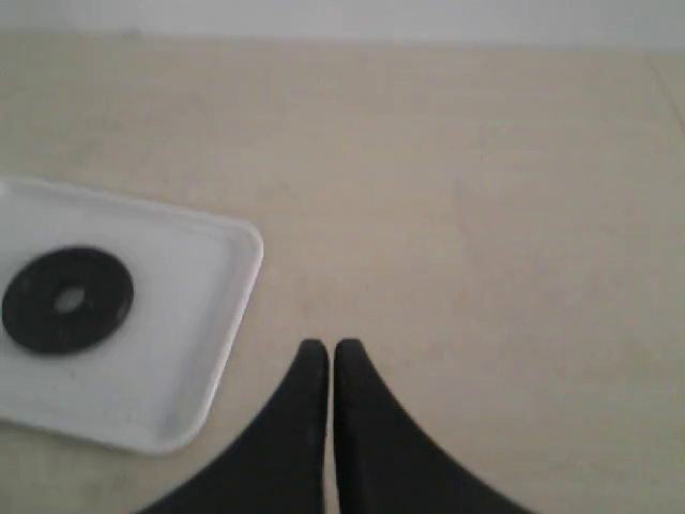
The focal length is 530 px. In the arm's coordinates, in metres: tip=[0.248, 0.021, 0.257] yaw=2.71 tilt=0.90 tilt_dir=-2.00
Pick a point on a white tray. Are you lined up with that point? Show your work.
White tray: at (139, 391)
Where the gripper would land if lowered straight down: (327, 492)
Gap right in the image ≈ -0.134 m
Gap up in the image ≈ 0.063 m
Image right, in the arm's axes = (cos(yaw), sin(yaw)) = (cos(2.71), sin(2.71)) = (-0.908, 0.418)
Image up, in the arm's axes = (-sin(yaw), cos(yaw)) = (-0.418, -0.908)
Move = gap right × image right + gap up × image up = -0.134 × (-0.908, 0.418) + 0.063 × (-0.418, -0.908) = (0.095, -0.113) m
Target = tip + move = (0.248, 0.021) + (0.095, -0.113) = (0.343, -0.092) m
Distance to move = √(0.095² + (-0.113)²) = 0.148 m
Lined up (within 0.02 m)? 0.148 ≥ 0.02, so no
